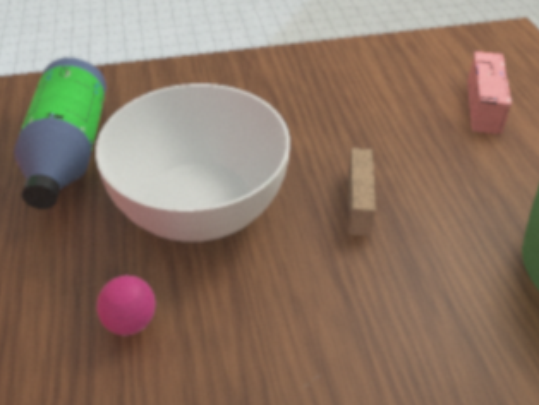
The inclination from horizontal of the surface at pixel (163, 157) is 48 degrees.
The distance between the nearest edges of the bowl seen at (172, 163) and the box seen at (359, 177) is 6.0 cm.
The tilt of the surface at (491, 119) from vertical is 0 degrees.
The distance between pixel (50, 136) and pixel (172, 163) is 11.8 cm.
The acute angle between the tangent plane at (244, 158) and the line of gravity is 40 degrees.
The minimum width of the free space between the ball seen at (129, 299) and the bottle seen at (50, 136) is 10.3 cm.
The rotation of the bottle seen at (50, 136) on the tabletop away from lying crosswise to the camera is 87 degrees.
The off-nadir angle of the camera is 44 degrees.
